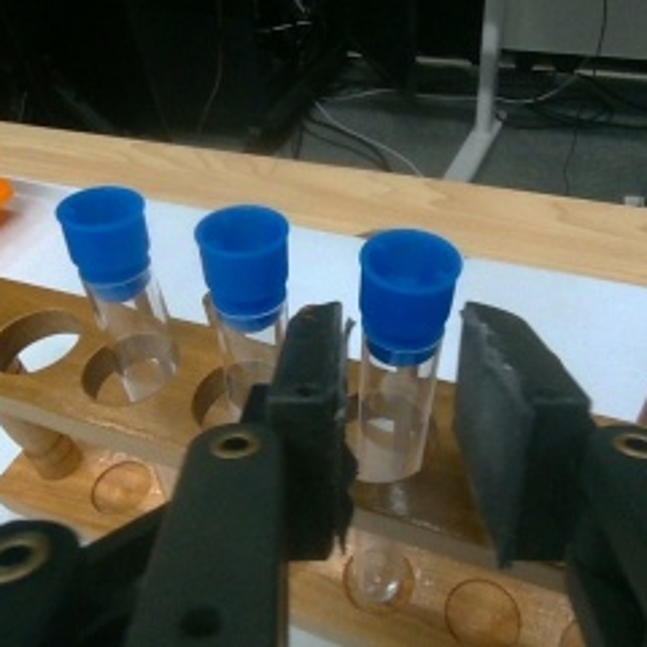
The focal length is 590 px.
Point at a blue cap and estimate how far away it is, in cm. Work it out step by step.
Position in the image: (411, 262)
Opposite edges: (411, 230), (411, 362)
Size in the image = 362 − 230 = 132 px
Real size ≈ 1.8 cm
Depth = focal length × real size / size in the image = 590 × 1.8 / 132 = 8.0 cm
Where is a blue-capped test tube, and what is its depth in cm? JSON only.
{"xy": [243, 233], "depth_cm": 10.5}
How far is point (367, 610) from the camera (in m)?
0.161
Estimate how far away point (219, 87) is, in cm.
149.2
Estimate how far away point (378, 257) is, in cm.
7.9
